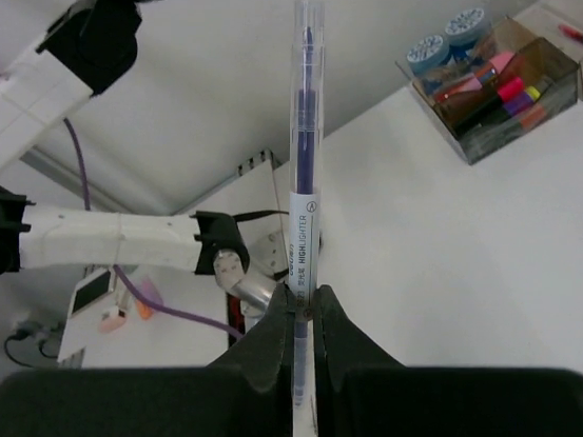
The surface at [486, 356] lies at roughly 41.9 cm from the camera.
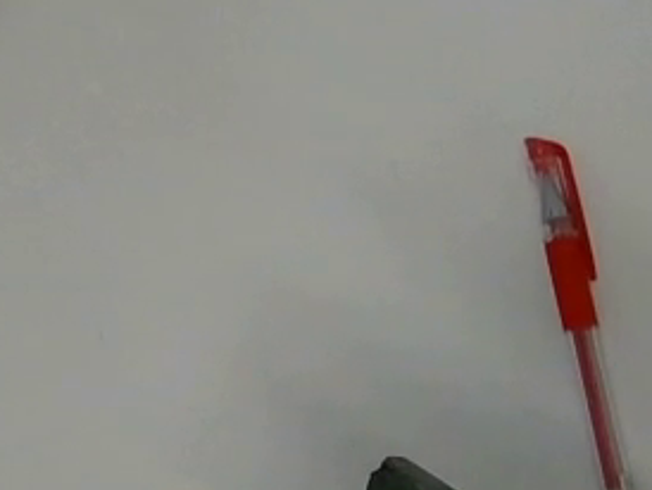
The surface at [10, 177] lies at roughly 45.5 cm from the camera.
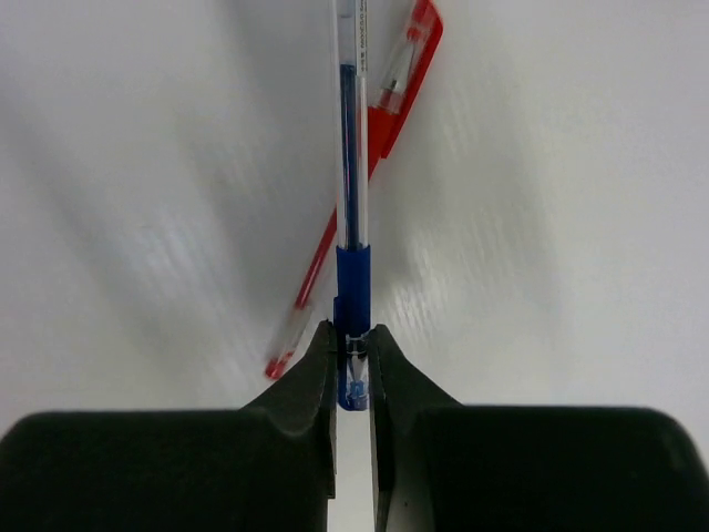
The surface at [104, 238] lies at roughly 16.0 cm from the camera.
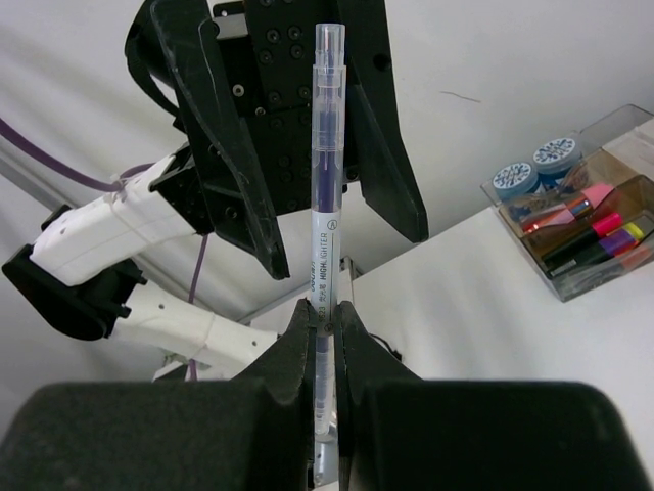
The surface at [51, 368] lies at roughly 111.5 cm from the camera.
